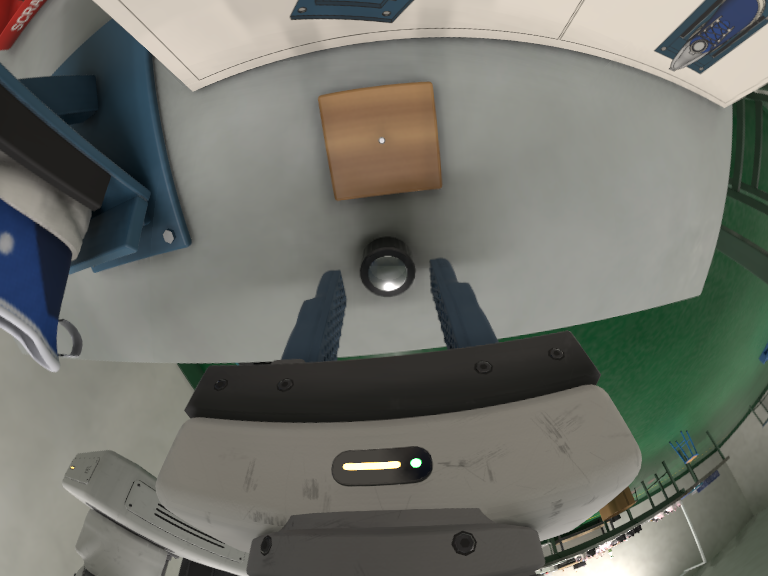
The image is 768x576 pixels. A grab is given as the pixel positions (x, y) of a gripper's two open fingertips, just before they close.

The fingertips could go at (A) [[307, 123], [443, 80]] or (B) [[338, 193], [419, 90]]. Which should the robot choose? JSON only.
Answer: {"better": "A", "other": "too_narrow"}

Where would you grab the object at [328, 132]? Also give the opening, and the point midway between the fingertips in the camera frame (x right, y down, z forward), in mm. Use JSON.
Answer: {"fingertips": [[307, 152], [457, 133]], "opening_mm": 83, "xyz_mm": [-1, -79, 146]}

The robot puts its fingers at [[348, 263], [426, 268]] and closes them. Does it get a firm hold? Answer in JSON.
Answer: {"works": true}

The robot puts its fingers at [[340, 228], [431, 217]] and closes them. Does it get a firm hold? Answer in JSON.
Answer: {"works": false, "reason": "slips"}

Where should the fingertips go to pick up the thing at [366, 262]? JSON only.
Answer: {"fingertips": [[344, 265], [431, 261]]}

